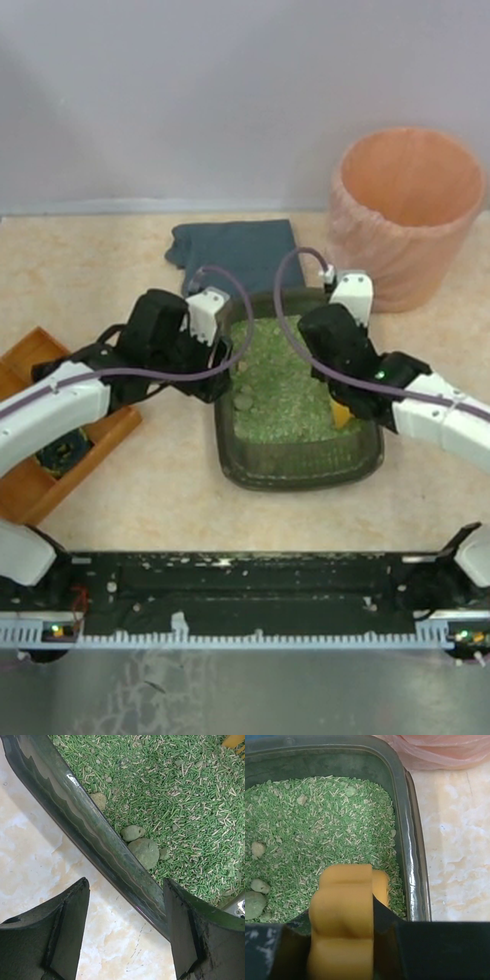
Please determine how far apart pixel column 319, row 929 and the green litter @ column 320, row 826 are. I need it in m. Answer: 0.222
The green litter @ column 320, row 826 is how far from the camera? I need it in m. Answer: 0.276
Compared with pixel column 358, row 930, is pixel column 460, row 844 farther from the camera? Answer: yes
